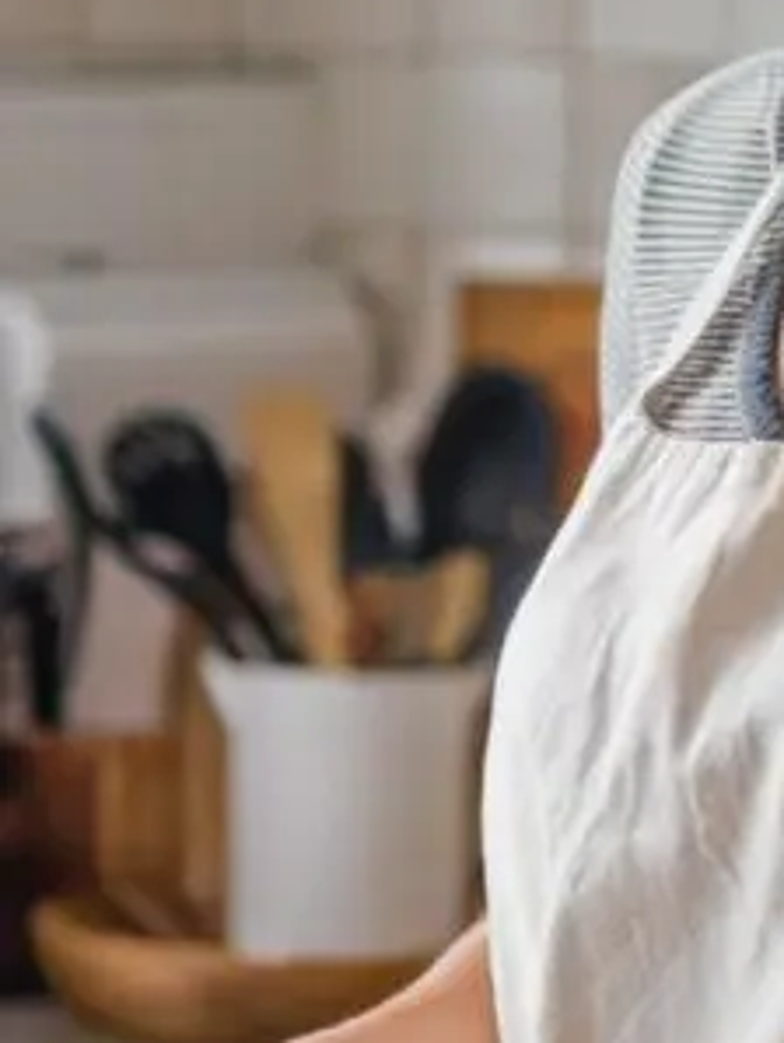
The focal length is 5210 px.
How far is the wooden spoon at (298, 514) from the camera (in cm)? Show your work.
Edges: (289, 391), (309, 664)
Physical span across the line of sight ≈ 14.0 cm
Apparent span = √((309 - 289)² + (664 - 391)²) = 274 px
Distance = focal length × physical span / apparent span = 5210 × 14.0 / 274 = 266.2 cm
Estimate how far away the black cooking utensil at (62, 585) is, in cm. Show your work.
Edges: (51, 414), (59, 726)
Physical span across the line of sight ≈ 16.3 cm
Apparent span = √((59 - 51)² + (726 - 414)²) = 312 px
Distance = focal length × physical span / apparent span = 5210 × 16.3 / 312 = 272.2 cm
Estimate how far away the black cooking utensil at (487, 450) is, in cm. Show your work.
Edges: (496, 365), (498, 561)
Physical span across the line of sight ≈ 10.1 cm
Apparent span = √((498 - 496)² + (561 - 365)²) = 196 px
Distance = focal length × physical span / apparent span = 5210 × 10.1 / 196 = 268.5 cm
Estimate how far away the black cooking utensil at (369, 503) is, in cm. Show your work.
Edges: (348, 432), (381, 570)
Physical span across the line of sight ≈ 7.2 cm
Apparent span = √((381 - 348)² + (570 - 432)²) = 142 px
Distance = focal length × physical span / apparent span = 5210 × 7.2 / 142 = 264.2 cm
